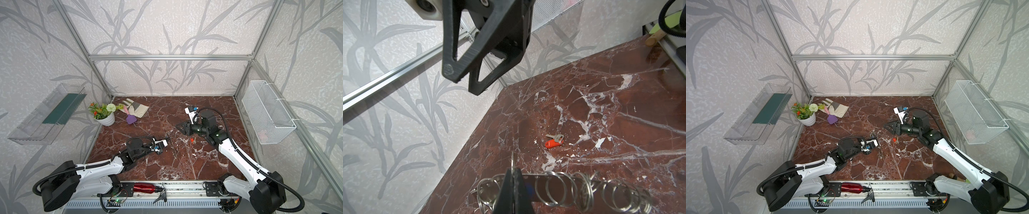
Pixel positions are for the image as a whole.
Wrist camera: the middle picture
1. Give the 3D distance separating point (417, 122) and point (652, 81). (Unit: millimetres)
779
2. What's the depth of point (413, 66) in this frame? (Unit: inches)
19.5
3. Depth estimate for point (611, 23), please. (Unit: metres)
0.470
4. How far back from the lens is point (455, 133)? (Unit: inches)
24.1
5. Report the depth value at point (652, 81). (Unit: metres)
0.283
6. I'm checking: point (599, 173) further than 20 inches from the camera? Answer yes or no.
no
